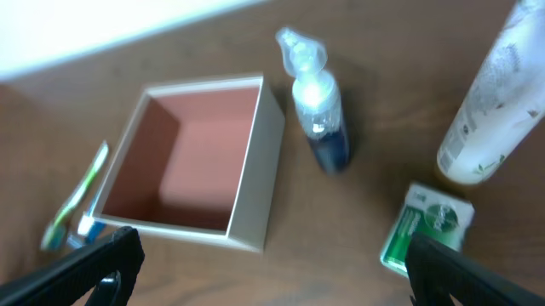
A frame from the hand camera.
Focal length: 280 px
How close are the fingertips to the container near column 188, row 185, distance-wise?
Roughly 32.9 centimeters.
How far should the end effector advance along its axis to be level with the green packet near column 436, row 215?
It's 14.1 centimeters.
Please report the left/right offset of the green packet near column 436, row 215 from the gripper.
15.7 centimeters right or so.
